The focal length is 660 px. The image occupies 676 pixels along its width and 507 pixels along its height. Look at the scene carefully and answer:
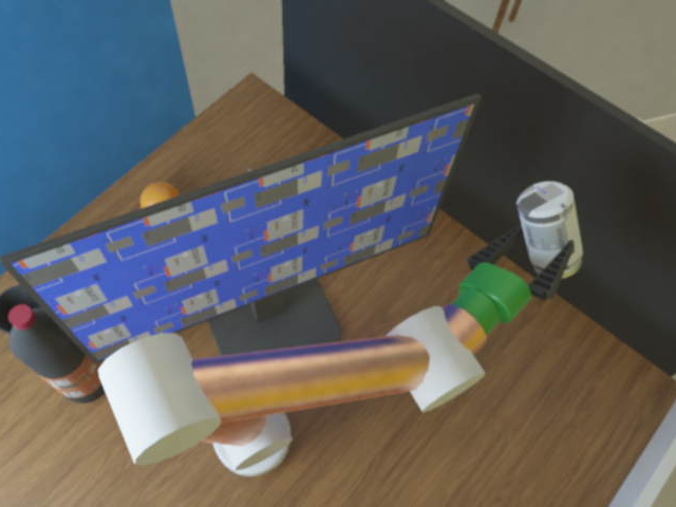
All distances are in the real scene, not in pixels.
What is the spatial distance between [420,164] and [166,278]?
1.258ft

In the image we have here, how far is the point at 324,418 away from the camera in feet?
3.739

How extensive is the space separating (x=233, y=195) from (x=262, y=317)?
1.461 ft

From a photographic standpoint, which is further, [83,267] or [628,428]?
[628,428]

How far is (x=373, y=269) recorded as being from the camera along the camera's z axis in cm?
127.3

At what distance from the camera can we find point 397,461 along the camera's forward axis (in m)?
1.115

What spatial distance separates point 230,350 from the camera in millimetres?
1175

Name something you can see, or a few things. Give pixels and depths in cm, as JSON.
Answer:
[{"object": "bottle", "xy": [54, 355], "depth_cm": 92.2}, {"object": "jar", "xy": [549, 224], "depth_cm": 93.8}, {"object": "monitor", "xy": [249, 243], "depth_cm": 90.1}]

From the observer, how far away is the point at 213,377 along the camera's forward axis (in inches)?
28.18

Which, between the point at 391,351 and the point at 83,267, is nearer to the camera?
the point at 83,267

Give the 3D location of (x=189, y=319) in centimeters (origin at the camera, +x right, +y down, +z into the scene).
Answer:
(-23.5, 10.5, 103.3)

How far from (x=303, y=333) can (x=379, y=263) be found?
208 mm

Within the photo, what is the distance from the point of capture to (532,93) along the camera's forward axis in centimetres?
112.2

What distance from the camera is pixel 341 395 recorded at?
0.795m

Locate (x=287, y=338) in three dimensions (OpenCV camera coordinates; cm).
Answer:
(-9.1, 15.5, 119.0)

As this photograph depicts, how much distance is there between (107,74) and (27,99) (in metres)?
0.206

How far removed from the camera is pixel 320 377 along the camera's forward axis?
2.541 feet

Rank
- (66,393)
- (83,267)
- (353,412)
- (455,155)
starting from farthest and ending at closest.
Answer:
(353,412) > (66,393) > (455,155) > (83,267)
